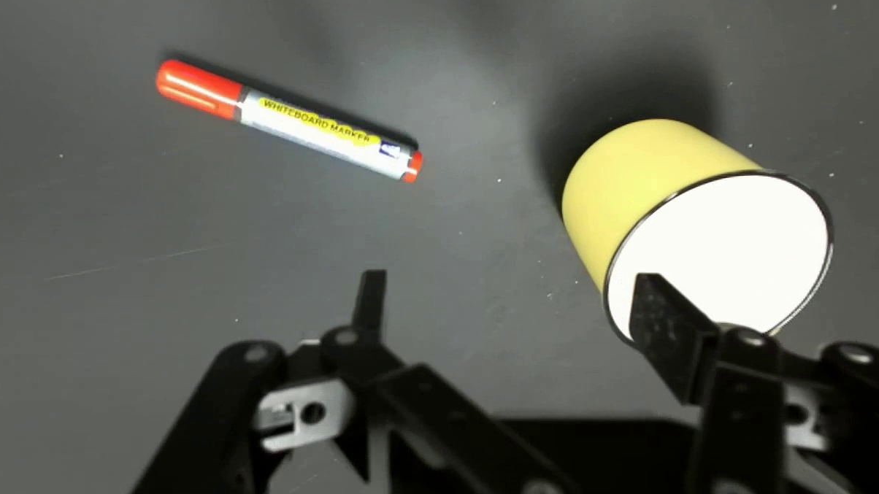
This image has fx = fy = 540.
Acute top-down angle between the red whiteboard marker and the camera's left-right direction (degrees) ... 23
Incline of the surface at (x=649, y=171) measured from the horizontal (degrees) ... 85
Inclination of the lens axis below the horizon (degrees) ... 57
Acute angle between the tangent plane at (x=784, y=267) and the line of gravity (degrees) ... 88
